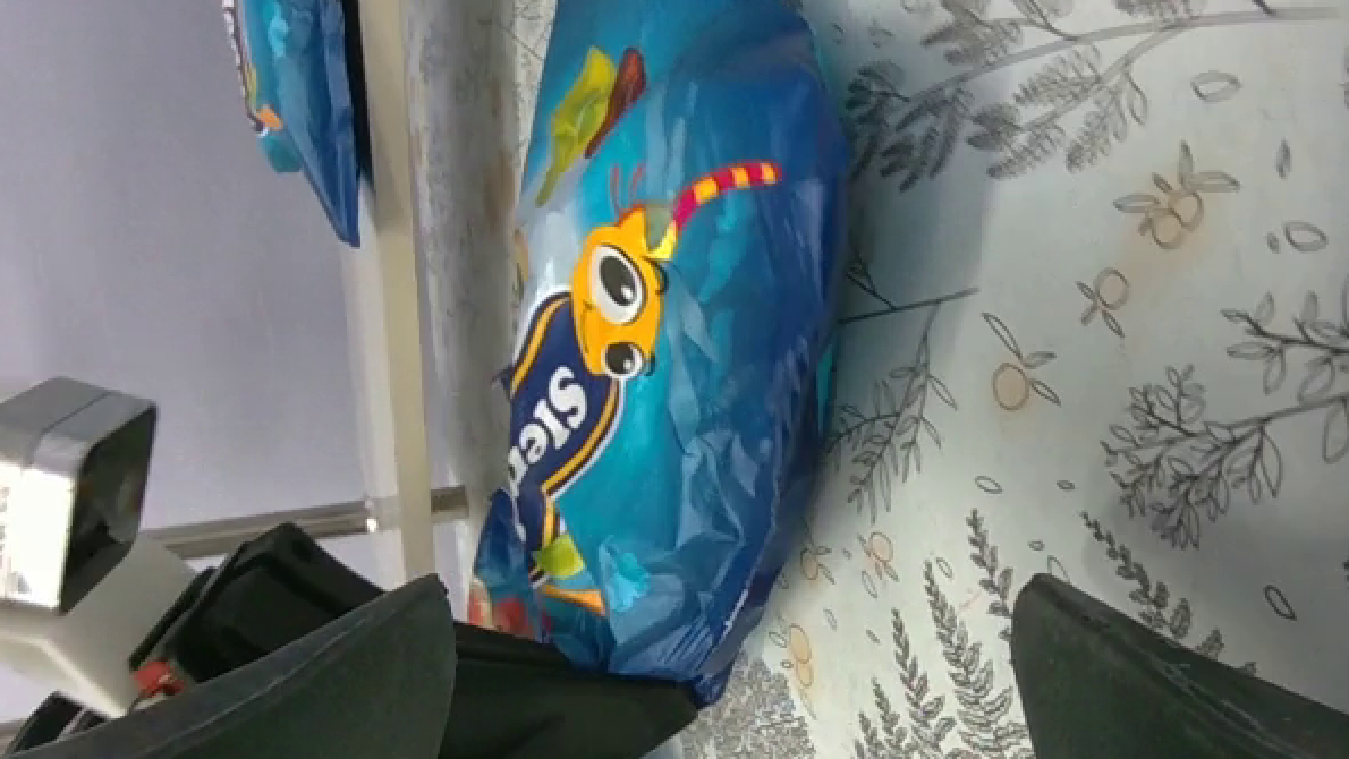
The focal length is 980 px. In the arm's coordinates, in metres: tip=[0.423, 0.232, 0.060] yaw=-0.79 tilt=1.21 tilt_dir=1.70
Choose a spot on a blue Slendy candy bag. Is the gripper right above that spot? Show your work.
Blue Slendy candy bag: at (298, 64)
Spot straight below the gripper: (1016, 541)
Gap right in the picture ≈ -0.311 m
Gap up in the picture ≈ 0.111 m
Picture right, in the arm's axes = (cos(yaw), sin(yaw)) = (cos(-0.79), sin(-0.79)) = (0.704, -0.710)
Picture up, in the arm's axes = (-sin(yaw), cos(yaw)) = (0.710, 0.704)
Move = gap right × picture right + gap up × picture up = -0.311 × (0.704, -0.710) + 0.111 × (0.710, 0.704) = (-0.140, 0.299) m
Goal = tip + move = (0.423, 0.232) + (-0.140, 0.299) = (0.283, 0.531) m
Distance to move = √((-0.140)² + 0.299²) = 0.330 m
Lined up (within 0.02 m)? 0.330 ≥ 0.02, so no
